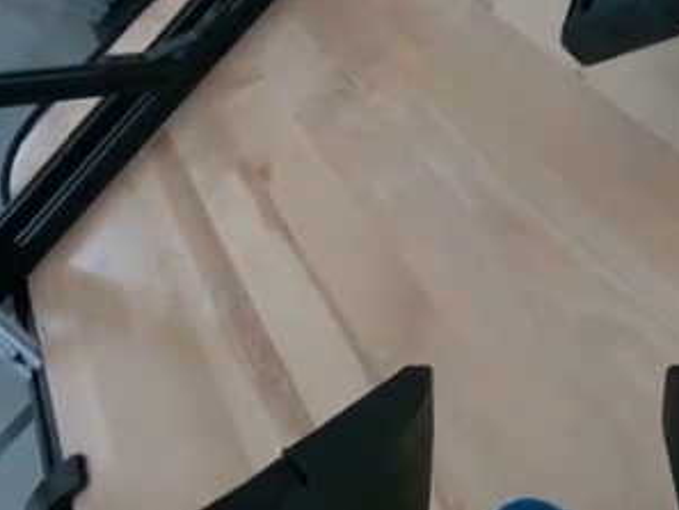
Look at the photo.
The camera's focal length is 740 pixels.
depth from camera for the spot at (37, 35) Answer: 3210 mm
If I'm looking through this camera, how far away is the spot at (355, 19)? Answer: 540 mm
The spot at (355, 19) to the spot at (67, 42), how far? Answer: 2727 mm
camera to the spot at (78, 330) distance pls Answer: 607 mm
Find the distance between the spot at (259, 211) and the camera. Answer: 520 mm
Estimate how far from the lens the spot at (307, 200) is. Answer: 492 mm
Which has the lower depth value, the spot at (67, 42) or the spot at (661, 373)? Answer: the spot at (661, 373)
